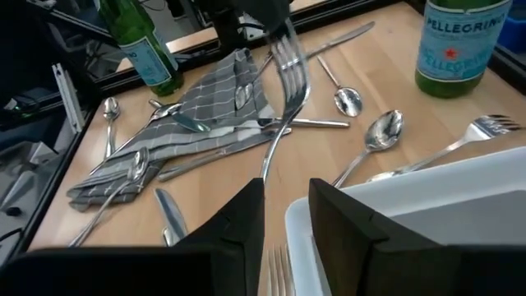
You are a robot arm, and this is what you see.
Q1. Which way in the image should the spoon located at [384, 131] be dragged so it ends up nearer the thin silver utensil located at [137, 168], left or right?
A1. left

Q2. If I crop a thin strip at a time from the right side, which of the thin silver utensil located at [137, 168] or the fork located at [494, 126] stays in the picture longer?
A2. the thin silver utensil

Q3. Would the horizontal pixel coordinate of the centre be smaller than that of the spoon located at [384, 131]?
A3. yes

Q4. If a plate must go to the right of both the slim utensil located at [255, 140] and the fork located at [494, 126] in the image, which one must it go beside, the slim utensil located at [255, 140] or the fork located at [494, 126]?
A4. the fork

